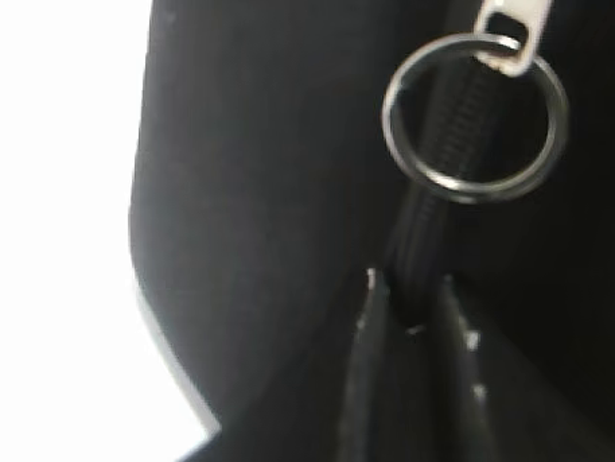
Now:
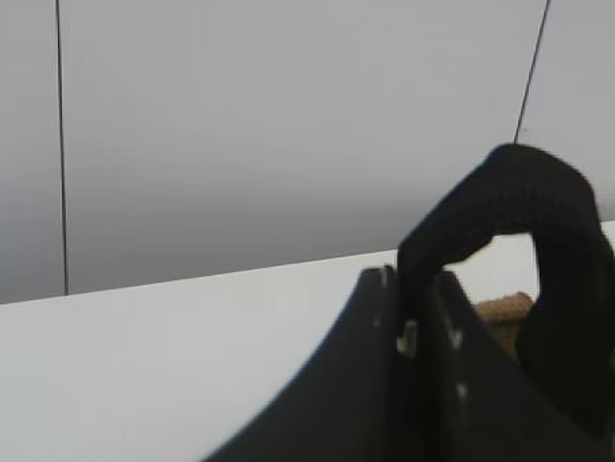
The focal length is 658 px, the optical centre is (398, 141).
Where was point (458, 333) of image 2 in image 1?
on the gripper
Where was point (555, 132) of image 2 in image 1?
out of view
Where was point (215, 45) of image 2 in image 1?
out of view
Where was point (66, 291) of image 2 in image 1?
out of view
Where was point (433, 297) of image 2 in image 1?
on the gripper
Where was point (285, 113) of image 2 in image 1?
out of view
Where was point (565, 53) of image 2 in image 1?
out of view
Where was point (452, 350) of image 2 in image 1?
on the gripper
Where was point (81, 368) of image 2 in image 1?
out of view
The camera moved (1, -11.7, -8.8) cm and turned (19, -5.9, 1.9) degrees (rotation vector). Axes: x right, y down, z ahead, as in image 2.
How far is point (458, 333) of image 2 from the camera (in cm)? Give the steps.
Match in image 1: it moves with the camera, so can't triangulate
Estimated depth ≈ 9.3 cm
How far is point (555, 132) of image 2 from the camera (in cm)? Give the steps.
Match in image 1: out of view, so can't triangulate
Estimated depth ≈ 63.3 cm
